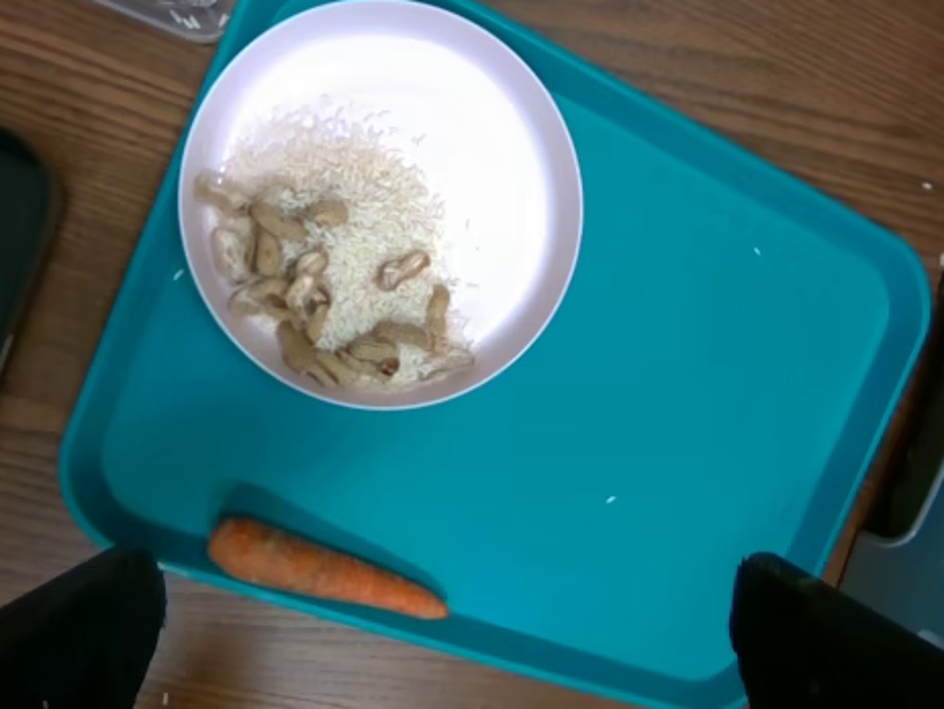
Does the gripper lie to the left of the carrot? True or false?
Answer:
False
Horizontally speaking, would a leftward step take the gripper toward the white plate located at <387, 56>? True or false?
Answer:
True
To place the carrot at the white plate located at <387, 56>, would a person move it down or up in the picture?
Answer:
up
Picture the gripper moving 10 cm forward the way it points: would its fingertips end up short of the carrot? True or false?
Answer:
True
